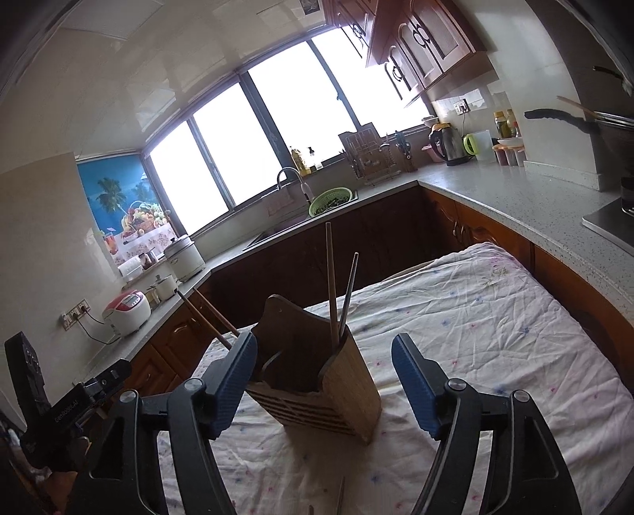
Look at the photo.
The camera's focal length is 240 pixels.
What's the range from the camera to the surface at x=232, y=194?
=> Approximately 2.13 m.
Can you tell how far the surface at x=301, y=192 is from the camera?
=> Approximately 1.82 m.
For this image, determine the depth of the surface at x=305, y=87.
=> Approximately 1.64 m.
nearer the camera? the surface at x=271, y=220 or the surface at x=463, y=428
=> The surface at x=463, y=428.
quick q: the surface at x=359, y=299 farther from cam than the surface at x=377, y=171?
=> No.
